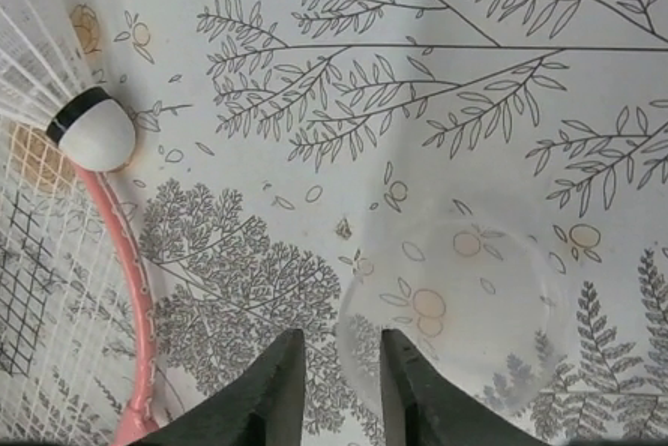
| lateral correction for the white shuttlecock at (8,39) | left |
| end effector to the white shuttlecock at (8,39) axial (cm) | 10 |
